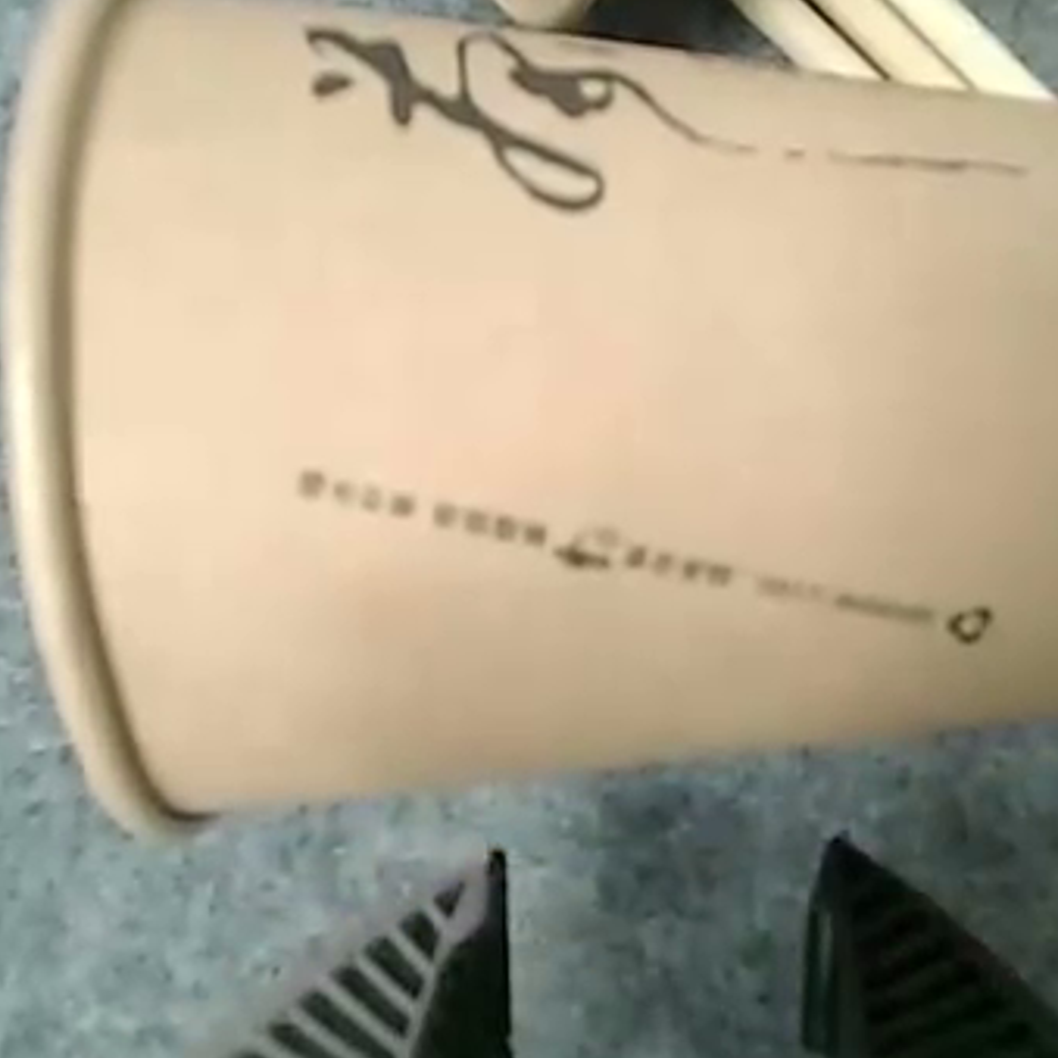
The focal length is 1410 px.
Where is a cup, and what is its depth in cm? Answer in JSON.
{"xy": [638, 397], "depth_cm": 9.2}
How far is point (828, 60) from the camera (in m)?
0.156
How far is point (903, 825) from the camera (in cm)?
14.4
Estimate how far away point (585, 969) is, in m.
0.144
